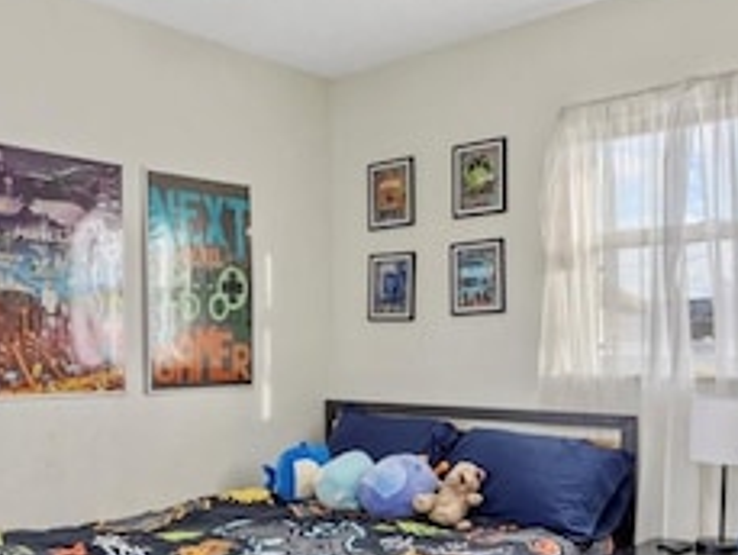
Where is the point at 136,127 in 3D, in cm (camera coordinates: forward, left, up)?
(366, 96, 59)

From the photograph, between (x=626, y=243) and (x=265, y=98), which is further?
(x=265, y=98)

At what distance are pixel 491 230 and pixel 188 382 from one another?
1442mm

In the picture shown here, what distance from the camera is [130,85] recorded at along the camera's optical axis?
12.0ft

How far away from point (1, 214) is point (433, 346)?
1.96m

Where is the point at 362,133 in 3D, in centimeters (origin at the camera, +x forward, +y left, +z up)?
(450, 6, 67)

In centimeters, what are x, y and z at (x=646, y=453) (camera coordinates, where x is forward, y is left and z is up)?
(345, -100, -67)

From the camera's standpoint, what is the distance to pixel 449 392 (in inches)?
160

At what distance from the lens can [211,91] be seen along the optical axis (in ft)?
13.1

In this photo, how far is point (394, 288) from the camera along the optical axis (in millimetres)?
4292

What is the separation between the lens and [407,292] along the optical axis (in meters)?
4.24

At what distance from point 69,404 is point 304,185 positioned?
66.2 inches

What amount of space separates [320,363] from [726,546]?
1994 millimetres

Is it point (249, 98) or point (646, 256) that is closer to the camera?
point (646, 256)

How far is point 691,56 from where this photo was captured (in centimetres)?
355

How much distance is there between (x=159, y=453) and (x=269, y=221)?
1.22m

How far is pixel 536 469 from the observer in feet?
11.3

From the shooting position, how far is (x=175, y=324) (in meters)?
3.74

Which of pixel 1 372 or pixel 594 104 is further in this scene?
pixel 594 104

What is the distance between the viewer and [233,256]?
4.02m

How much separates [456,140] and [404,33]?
19.8 inches
